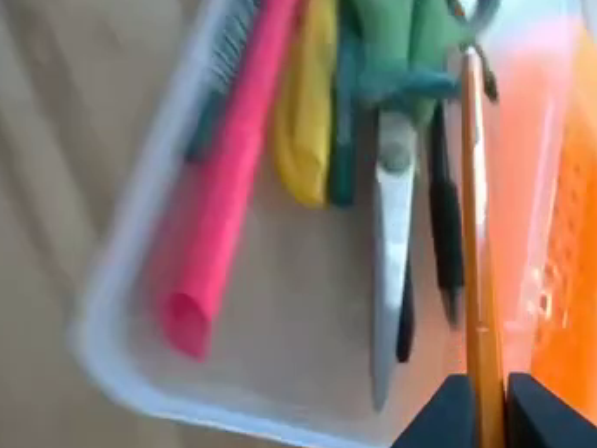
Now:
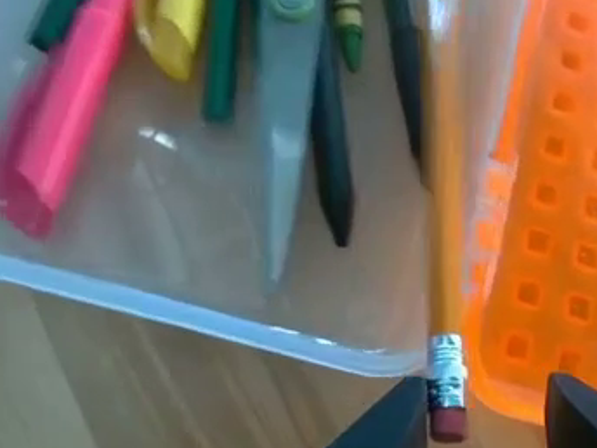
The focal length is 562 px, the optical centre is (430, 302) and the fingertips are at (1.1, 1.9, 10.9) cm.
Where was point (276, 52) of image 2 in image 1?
[386, 195]
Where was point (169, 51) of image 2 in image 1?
[309, 180]
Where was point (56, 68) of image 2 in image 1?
[210, 184]
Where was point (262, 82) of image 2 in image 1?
[377, 212]
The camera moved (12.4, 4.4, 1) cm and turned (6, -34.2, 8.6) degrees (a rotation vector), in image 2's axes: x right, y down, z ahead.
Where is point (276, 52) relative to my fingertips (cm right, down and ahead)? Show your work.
Same point in image 1: (386, 195)
Lens distortion: small
Without the rotation = (386, 195) rotated by (-6, 34.2, -8.6) degrees = (733, 227)
Shift in x = 733 - 276 = 457 px
Pixels from centre = 733 - 430 = 303 px
Depth = (focal length * move right - pixels from centre * move ahead) / shift = (562 * 12.4 - 303 * 1) / 457 = (6968.8 - 303) / 457 = 6665.8 / 457 = 14.6 cm
Right of the camera = (x - centre x) * depth / focal length = (276 - 430) * 14.6 / 562 = -4.0 cm
Down from the camera = (y - centre y) * depth / focal length = (52 - 302) * 14.6 / 562 = -6.5 cm
Offset = (right, down, depth) - fingertips = (-4.0, -6.5, 14.6) - (1.1, 1.9, 10.9) = (-5.1, -8.4, 3.7) cm
Between the fingers? no
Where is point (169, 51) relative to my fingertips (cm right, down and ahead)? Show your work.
Same point in image 1: (309, 180)
Lens distortion: small
Without the rotation = (309, 180) rotated by (-6, 34.2, -8.6) degrees = (642, 231)
Shift in x = 642 - 169 = 473 px
Pixels from centre = 642 - 430 = 212 px
Depth = (focal length * move right - pixels from centre * move ahead) / shift = (562 * 12.4 - 212 * 1) / 473 = (6968.8 - 212) / 473 = 6756.8 / 473 = 14.3 cm
Right of the camera = (x - centre x) * depth / focal length = (169 - 430) * 14.3 / 562 = -6.6 cm
Down from the camera = (y - centre y) * depth / focal length = (51 - 302) * 14.3 / 562 = -6.4 cm
Offset = (right, down, depth) - fingertips = (-6.6, -6.4, 14.3) - (1.1, 1.9, 10.9) = (-7.7, -8.3, 3.4) cm
Between the fingers? no
